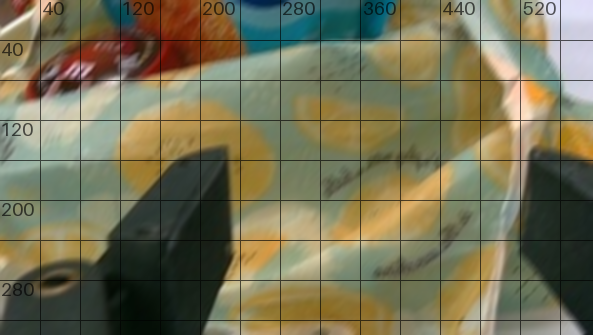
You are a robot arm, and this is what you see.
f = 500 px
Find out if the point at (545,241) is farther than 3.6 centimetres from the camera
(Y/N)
Y.
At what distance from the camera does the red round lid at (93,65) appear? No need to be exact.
22 centimetres.
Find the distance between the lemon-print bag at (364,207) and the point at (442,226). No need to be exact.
3 centimetres.
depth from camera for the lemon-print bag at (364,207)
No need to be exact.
17 centimetres.
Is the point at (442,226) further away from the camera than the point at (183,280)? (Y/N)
Y.
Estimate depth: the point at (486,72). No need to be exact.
16 centimetres.
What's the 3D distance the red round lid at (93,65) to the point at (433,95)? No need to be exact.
14 centimetres.
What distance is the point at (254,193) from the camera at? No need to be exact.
17 centimetres.
